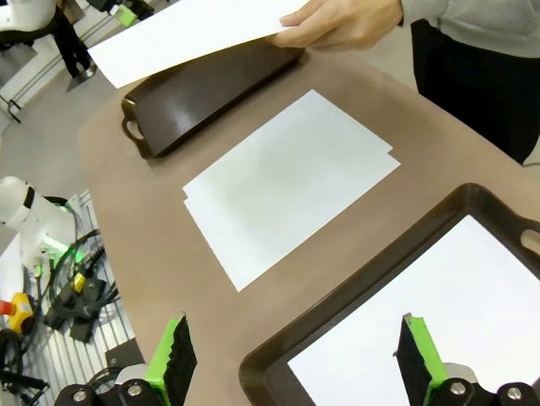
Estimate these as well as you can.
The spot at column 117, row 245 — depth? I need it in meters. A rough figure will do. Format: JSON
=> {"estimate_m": 0.65}
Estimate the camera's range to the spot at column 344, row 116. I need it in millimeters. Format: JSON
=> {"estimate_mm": 617}
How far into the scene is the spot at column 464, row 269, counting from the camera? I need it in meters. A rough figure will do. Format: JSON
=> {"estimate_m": 0.41}
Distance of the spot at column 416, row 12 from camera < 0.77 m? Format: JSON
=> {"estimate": true}
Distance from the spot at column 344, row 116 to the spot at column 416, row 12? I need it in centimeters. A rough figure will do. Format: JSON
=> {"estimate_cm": 27}
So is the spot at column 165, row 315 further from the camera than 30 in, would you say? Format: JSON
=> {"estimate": false}
